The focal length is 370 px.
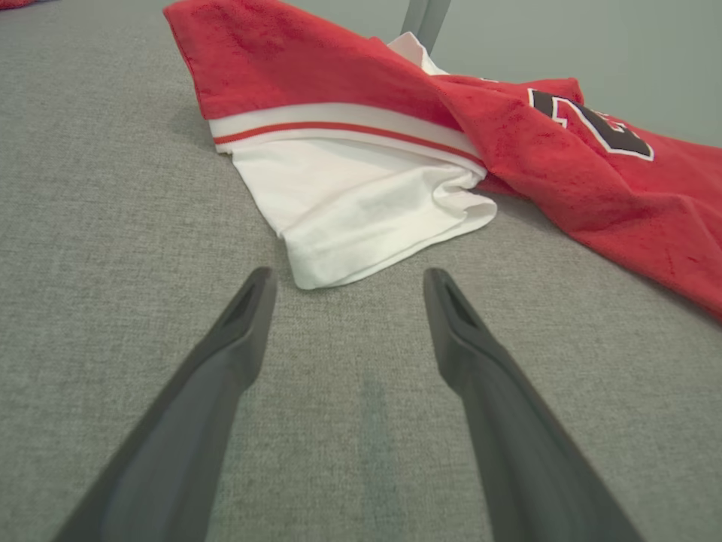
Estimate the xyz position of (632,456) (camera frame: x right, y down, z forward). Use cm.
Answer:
(10.5, 7.2, 14.6)

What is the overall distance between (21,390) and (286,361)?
82 mm

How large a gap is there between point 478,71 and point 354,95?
596mm

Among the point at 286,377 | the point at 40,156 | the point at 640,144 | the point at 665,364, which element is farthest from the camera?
the point at 640,144

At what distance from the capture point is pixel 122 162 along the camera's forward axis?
16.3cm

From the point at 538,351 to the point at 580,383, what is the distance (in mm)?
20

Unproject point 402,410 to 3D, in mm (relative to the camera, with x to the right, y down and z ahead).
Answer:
(15, 50, 135)

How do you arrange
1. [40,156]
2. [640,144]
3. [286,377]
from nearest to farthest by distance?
[286,377] → [40,156] → [640,144]

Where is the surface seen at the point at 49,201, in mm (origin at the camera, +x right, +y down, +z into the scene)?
(-129, -29, 140)

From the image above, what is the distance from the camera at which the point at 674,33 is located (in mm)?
664

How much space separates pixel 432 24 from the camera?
23.49 inches

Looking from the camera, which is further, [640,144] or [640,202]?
[640,144]

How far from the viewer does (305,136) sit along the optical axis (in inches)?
7.82

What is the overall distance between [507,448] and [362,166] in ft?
0.54

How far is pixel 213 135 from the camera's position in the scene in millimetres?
182

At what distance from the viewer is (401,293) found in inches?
6.42

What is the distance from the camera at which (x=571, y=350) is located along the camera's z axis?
0.551 ft

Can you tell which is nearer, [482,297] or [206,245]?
[206,245]

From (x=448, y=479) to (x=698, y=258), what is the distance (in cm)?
18.4

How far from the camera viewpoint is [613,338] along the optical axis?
0.18 metres

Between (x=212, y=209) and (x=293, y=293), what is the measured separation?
0.06m

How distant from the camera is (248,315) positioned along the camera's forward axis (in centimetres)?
8.8

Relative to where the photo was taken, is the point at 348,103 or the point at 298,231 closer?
the point at 298,231
